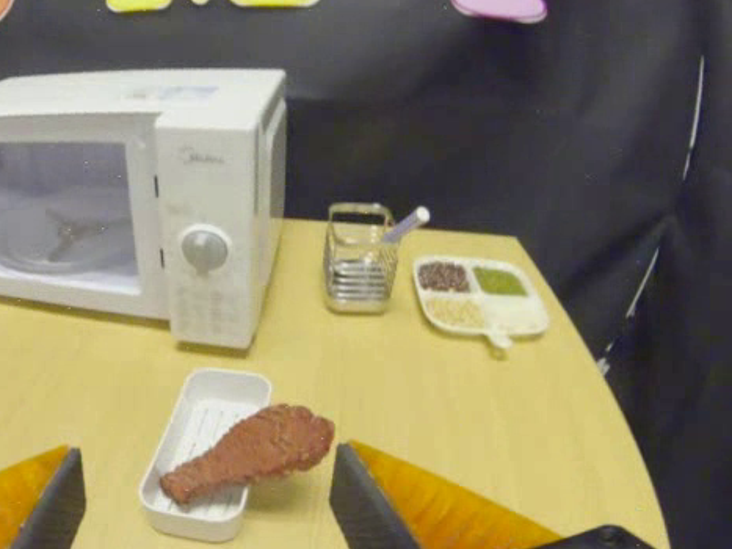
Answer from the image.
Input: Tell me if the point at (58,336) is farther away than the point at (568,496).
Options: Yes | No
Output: Yes
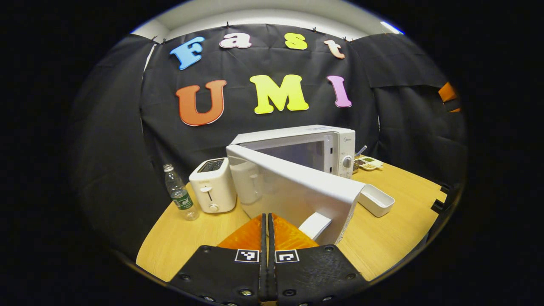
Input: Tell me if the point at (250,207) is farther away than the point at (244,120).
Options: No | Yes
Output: No
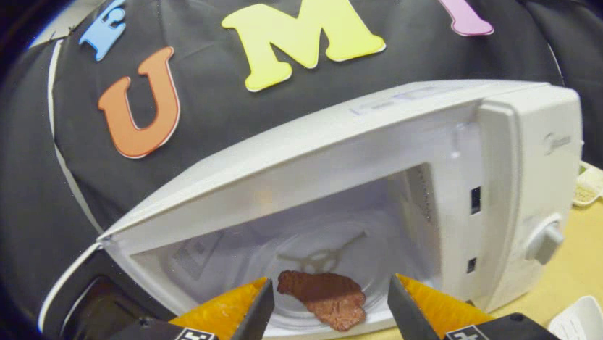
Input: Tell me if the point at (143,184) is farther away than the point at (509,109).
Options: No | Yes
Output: Yes
